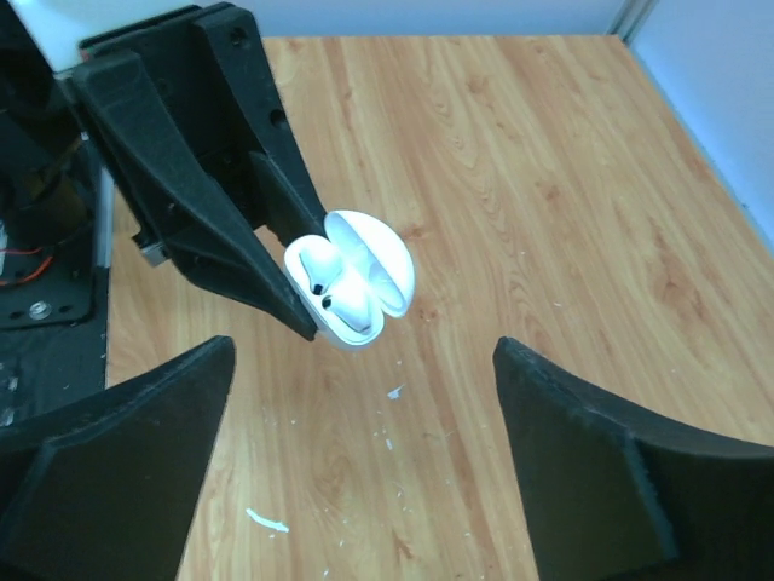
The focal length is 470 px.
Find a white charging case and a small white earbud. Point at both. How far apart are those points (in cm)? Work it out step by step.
White charging case: at (375, 254), depth: about 17.1 cm
Small white earbud: at (321, 259), depth: about 17.7 cm
Gap across the image: about 2.1 cm
Depth gap = 17.7 - 17.1 = 0.6 cm
Distance = sqrt(gap across the image^2 + depth gap^2) = sqrt(2.1^2 + 0.6^2) = 2.2 cm
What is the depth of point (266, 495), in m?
0.347
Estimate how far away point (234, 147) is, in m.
0.210
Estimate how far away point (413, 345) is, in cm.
42.3
